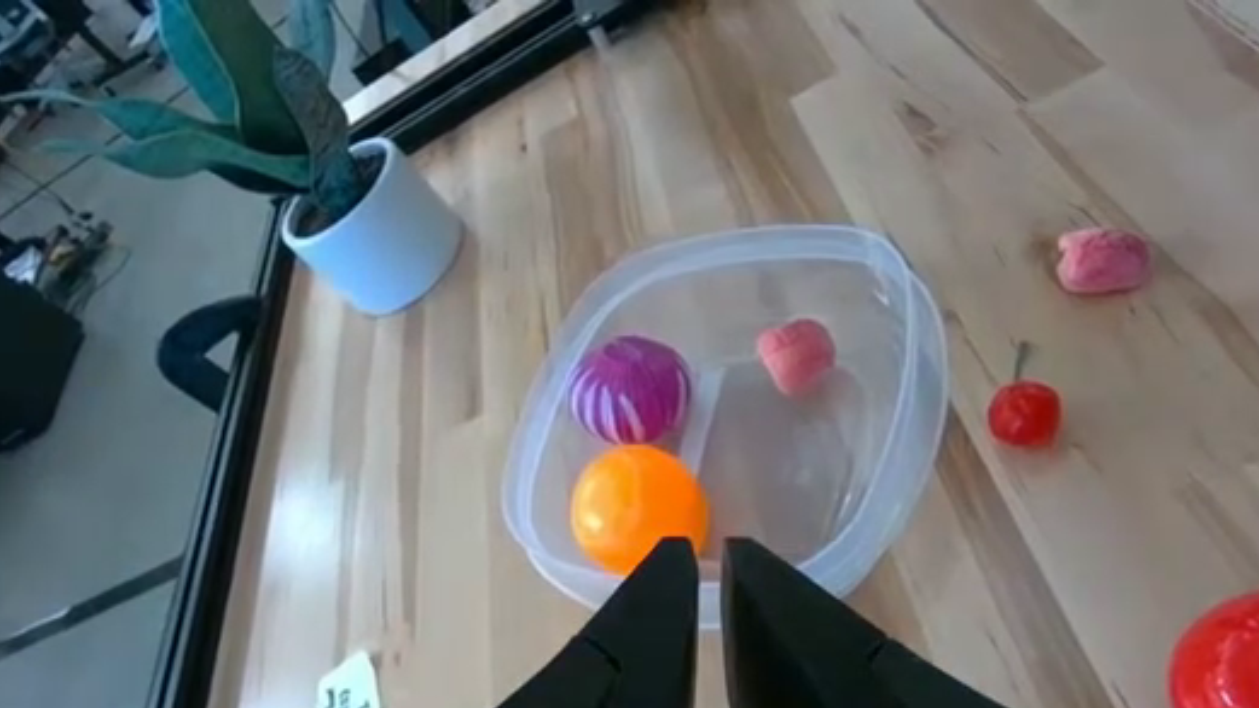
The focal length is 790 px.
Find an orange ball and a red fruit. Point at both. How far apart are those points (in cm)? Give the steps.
Orange ball: pixel (639, 498), depth ~ 29.5 cm
Red fruit: pixel (1025, 402), depth ~ 27.2 cm
Difference in the image plane ~ 14.0 cm
Depth difference = 29.5 - 27.2 = 2.3 cm
Total distance = sqrt(difference in the image plane**2 + depth difference**2) = sqrt(14.0**2 + 2.3**2) = 14.2 cm
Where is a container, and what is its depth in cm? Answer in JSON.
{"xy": [813, 467], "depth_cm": 31.3}
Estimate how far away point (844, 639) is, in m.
0.074
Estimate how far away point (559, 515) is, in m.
0.361
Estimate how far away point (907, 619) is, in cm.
26.4
